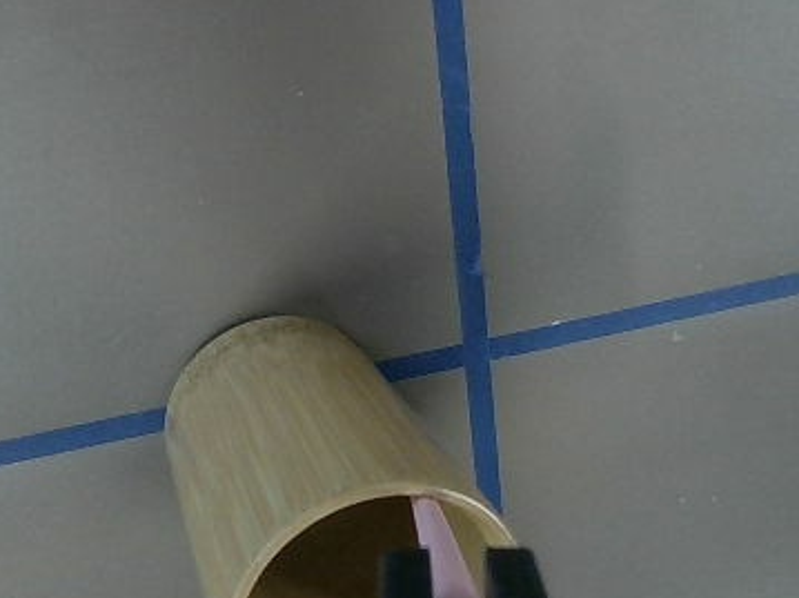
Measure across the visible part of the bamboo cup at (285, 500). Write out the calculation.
Actual size ≈ 6.7 cm
Edges: (198, 563), (408, 413)
Apparent size = √((408 - 198)² + (563 - 413)²) = 258 px
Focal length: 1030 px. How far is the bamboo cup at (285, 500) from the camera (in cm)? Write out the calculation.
Distance from the camera = focal length · actual size / apparent size = 1030 · 6.7 / 258 = 26.7 cm
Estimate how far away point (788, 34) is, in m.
0.365
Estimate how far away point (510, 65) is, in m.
0.350
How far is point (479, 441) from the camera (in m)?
0.409
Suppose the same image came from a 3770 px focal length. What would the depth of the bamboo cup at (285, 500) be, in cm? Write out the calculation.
Distance from the camera = focal length · actual size / apparent size = 3770 · 6.7 / 258 = 97.9 cm
